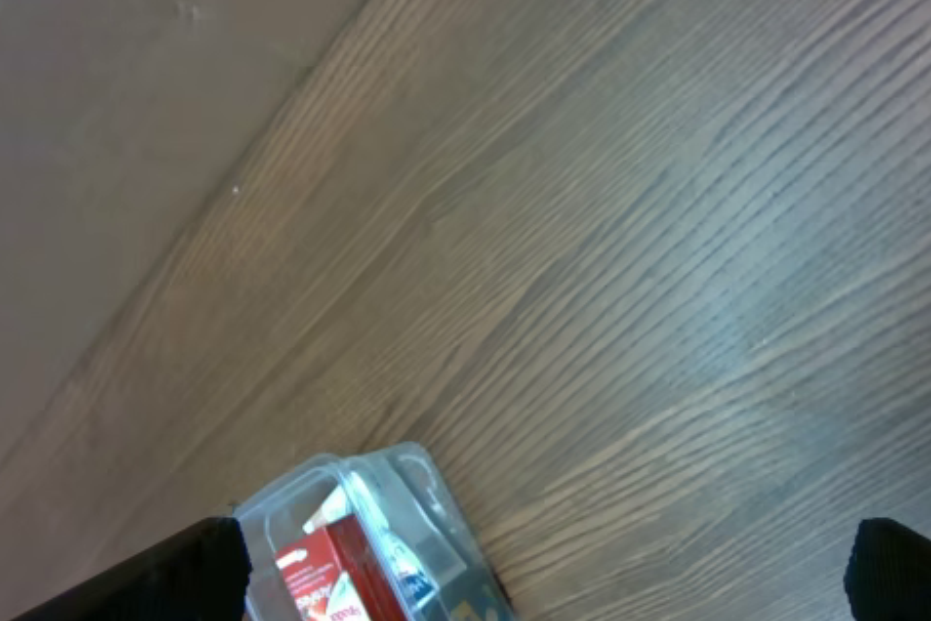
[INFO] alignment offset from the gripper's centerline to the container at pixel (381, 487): 115mm left, 225mm down
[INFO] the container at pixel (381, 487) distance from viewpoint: 454mm
